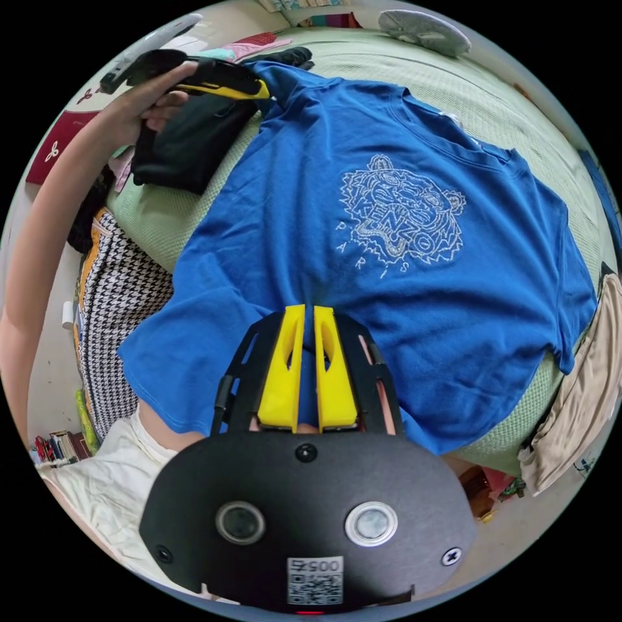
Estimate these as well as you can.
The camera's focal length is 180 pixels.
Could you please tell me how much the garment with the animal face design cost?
Can't tell from the photo.
what's the real distance the spot at pixel 366,319 to the blue short sleeve at 363,260
Give it in cm. Round it.
5 cm
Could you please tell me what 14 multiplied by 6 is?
14 multiplied by 6 is 84.
How far away from the viewer does the spot at pixel 154,330 sit? Give it in cm. Round it.
13 cm
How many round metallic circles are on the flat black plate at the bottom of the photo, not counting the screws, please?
There are two round metallic circles on the plate.
Which is at a greater distance from the camera, the spot at pixel 166,212 or the spot at pixel 366,319?
the spot at pixel 166,212
What is the depth value of the blue short sleeve at 363,260? Give it in cm. Round it.
15 cm
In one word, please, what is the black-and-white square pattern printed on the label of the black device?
QR-code
